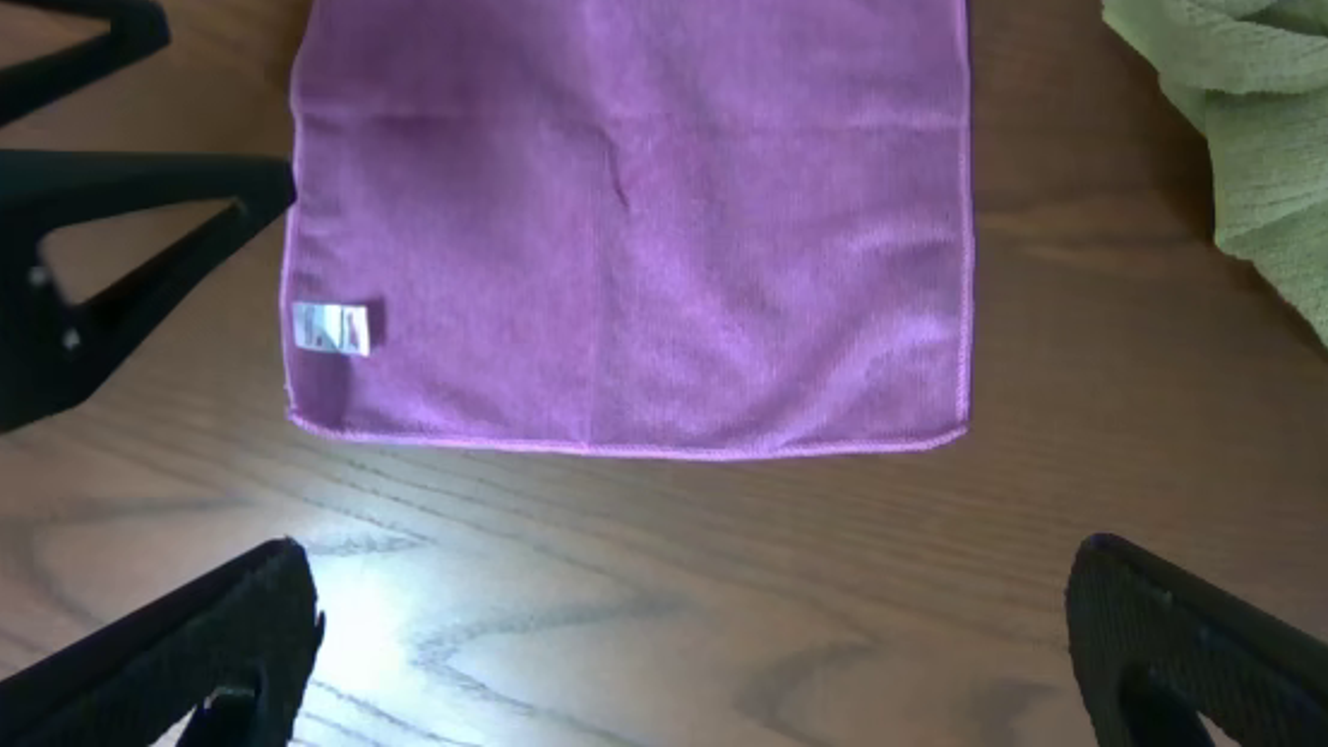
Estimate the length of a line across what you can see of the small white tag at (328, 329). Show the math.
Real size ≈ 3.3 cm
Edges: (294, 329), (368, 329)
Size in pixels = 368 - 294 = 74 px
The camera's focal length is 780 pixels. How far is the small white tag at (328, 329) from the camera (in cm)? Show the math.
Depth = focal length × real size / size in pixels = 780 × 3.3 / 74 = 34.8 cm
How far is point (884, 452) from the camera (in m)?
0.336
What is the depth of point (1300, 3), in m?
0.315
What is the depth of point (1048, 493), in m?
0.335
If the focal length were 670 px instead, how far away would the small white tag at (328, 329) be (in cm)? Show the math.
Depth = focal length × real size / size in pixels = 670 × 3.3 / 74 = 29.9 cm
